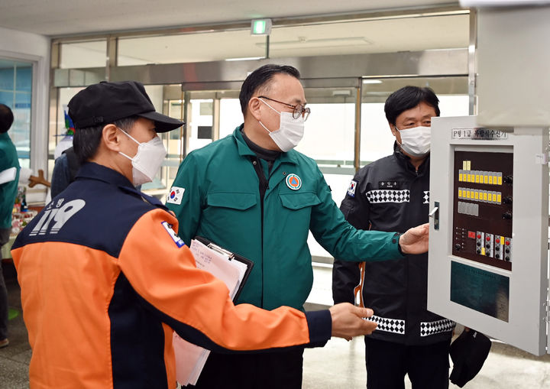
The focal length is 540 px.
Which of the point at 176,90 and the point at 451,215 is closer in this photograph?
the point at 451,215

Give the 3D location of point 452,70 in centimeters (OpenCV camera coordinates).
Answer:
(162, -113, 496)

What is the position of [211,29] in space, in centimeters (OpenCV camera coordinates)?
(-72, -189, 621)

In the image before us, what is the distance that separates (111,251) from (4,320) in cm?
357

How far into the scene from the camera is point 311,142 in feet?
18.8

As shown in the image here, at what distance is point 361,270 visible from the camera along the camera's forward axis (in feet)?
8.02

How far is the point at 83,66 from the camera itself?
7.16 meters

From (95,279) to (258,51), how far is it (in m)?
5.10

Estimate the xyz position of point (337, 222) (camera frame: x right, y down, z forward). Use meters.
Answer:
(0.25, 0.11, 2.14)

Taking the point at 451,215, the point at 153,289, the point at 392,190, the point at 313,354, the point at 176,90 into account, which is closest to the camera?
the point at 153,289

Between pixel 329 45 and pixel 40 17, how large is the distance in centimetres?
331

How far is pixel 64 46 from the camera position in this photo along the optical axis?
729 cm

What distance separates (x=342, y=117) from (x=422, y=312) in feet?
11.7

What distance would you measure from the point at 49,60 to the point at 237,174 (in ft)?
20.9

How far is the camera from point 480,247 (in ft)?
5.52

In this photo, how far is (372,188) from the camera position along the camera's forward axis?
234cm

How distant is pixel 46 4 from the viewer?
561 centimetres

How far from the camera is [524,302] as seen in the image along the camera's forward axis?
1482mm

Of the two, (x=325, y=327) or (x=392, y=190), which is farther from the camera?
(x=392, y=190)

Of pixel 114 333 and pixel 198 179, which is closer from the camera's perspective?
pixel 114 333

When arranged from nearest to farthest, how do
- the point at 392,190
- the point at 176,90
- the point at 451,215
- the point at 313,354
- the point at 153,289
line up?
1. the point at 153,289
2. the point at 451,215
3. the point at 392,190
4. the point at 313,354
5. the point at 176,90

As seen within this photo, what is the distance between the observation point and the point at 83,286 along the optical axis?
46.1 inches

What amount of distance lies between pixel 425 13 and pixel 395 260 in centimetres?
363
